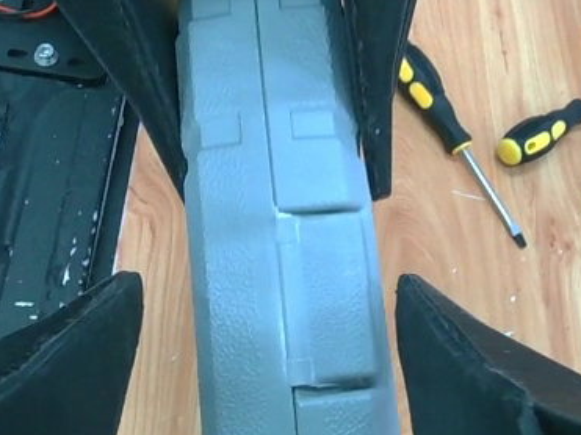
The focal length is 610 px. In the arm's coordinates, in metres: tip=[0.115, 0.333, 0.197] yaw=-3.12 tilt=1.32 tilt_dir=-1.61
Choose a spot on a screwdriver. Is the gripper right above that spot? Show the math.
Screwdriver: pixel (420, 83)
Spot straight below the gripper: (266, 288)
Gap right in the picture ≈ 0.127 m
Gap up in the picture ≈ 0.197 m
Picture right, in the arm's axes = (cos(yaw), sin(yaw)) = (cos(-3.12), sin(-3.12)) = (-1.000, -0.022)
Picture up, in the arm's axes = (-sin(yaw), cos(yaw)) = (0.022, -1.000)
Move = gap right * picture right + gap up * picture up = 0.127 * (-1.000, -0.022) + 0.197 * (0.022, -1.000) = (-0.123, -0.200) m
Goal = tip + move = (0.115, 0.333) + (-0.123, -0.200) = (-0.008, 0.133) m
Distance to move = sqrt((-0.123)^2 + (-0.200)^2) = 0.235 m
Lined up (within 0.02 m)? 0.235 >= 0.02, so no
